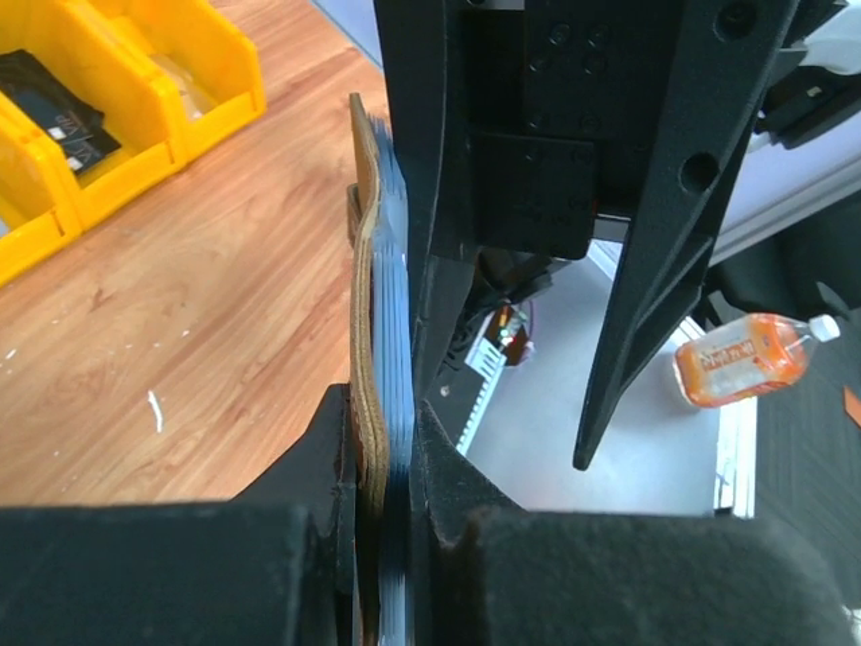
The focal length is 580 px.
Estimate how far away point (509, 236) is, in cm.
20.8
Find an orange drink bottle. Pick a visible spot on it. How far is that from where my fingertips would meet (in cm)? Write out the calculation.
Where the fingertips would meet: pixel (386, 401), depth ≈ 14.9 cm
Orange drink bottle: pixel (750, 357), depth ≈ 76.6 cm
Forward = object depth - fingertip depth = 76.6 - 14.9 = 61.7 cm
Right of the fingertips ≈ 48.0 cm
Down from the fingertips ≈ 1.9 cm
Total distance = sqrt(forward^2 + right^2 + down^2) = sqrt(61.7^2 + 48.0^2 + 1.9^2) = 78.2 cm
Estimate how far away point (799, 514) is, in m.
2.538
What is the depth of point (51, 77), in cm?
49.9
